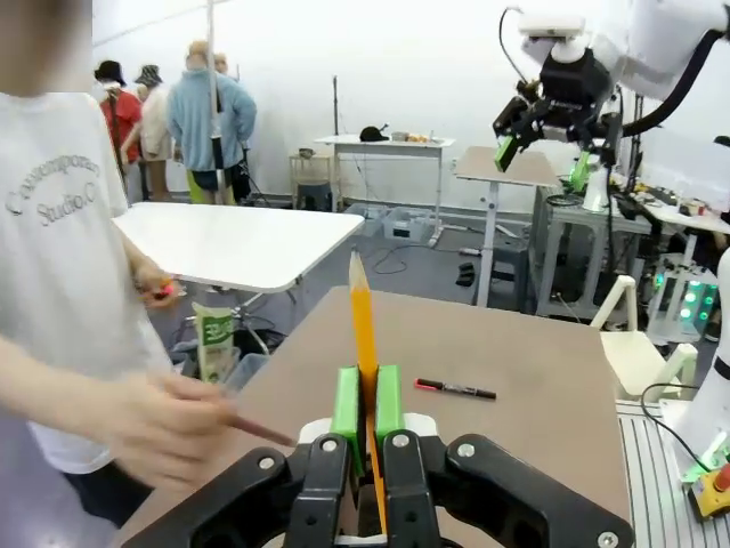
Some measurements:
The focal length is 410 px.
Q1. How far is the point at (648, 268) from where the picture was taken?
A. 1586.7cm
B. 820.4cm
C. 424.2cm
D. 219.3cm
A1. D. 219.3cm

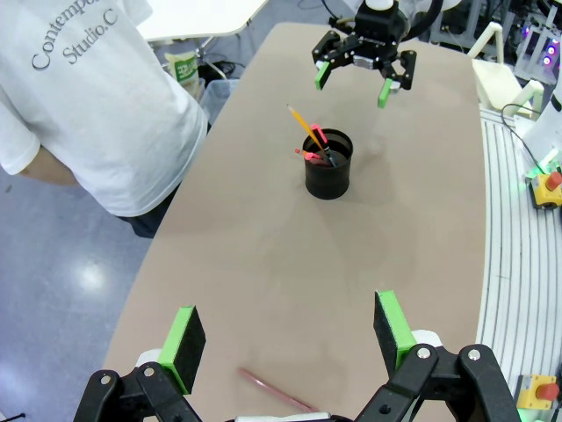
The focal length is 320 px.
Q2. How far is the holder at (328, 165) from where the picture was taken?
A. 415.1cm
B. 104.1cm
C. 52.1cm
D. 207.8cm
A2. C. 52.1cm

